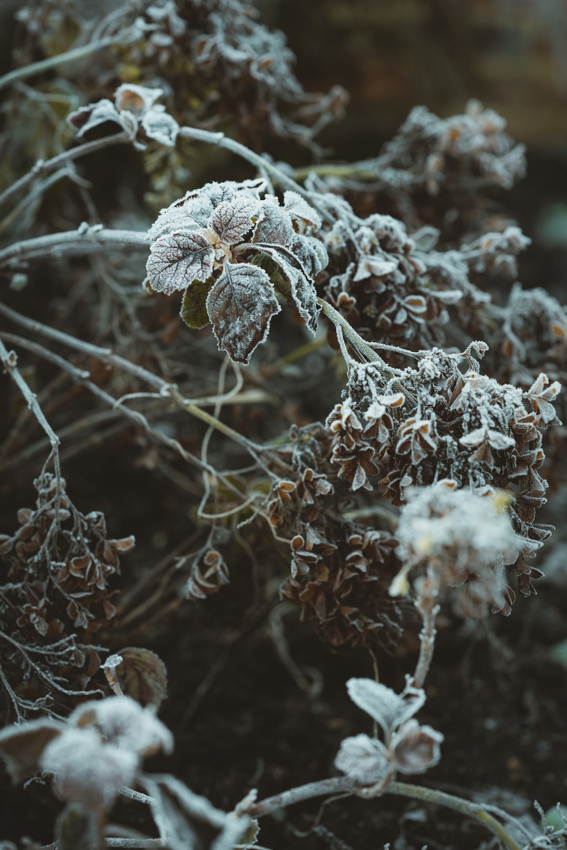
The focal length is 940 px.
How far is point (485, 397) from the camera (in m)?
0.377
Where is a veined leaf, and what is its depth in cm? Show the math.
Location: (241, 308)
Opposite edges: (237, 361), (245, 263)
Size in the image = √((245 - 237)² + (361 - 263)²) = 98 px
True size ≈ 4.0 cm
Depth = focal length × true size / size in the image = 940 × 4.0 / 98 = 38.4 cm
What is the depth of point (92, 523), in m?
0.448
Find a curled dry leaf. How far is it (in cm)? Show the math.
Location: (142, 676)
Opposite edges: (126, 648), (160, 704)
Size in the image = √((160 - 126)² + (704 - 648)²) = 66 px
True size ≈ 3.2 cm
Depth = focal length × true size / size in the image = 940 × 3.2 / 66 = 45.6 cm
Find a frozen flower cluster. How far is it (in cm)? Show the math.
Location: (461, 543)
Opposite edges: (415, 489), (510, 603)
Size in the image = √((510 - 415)² + (603 - 489)²) = 148 px
True size ≈ 5.3 cm
Depth = focal length × true size / size in the image = 940 × 5.3 / 148 = 33.7 cm
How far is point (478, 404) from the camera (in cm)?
37.6
